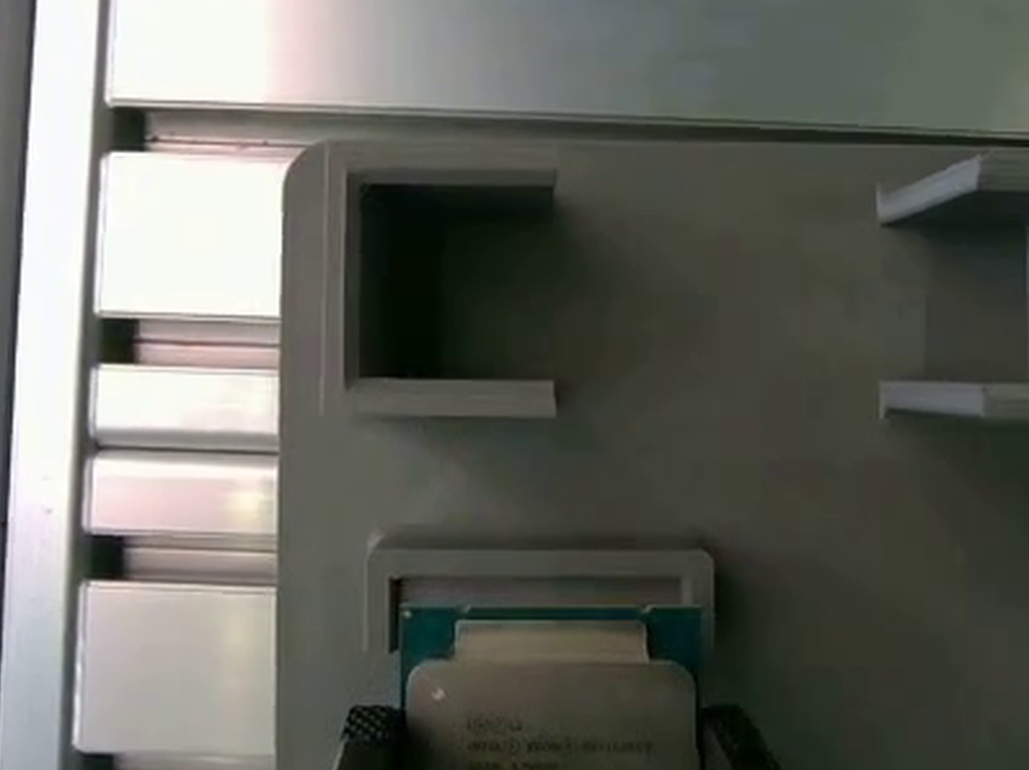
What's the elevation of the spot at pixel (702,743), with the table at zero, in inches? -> 1.8
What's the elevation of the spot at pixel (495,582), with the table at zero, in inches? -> 0.8
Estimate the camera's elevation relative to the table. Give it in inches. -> 7.4
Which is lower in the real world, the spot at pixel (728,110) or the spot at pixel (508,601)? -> spot at pixel (728,110)
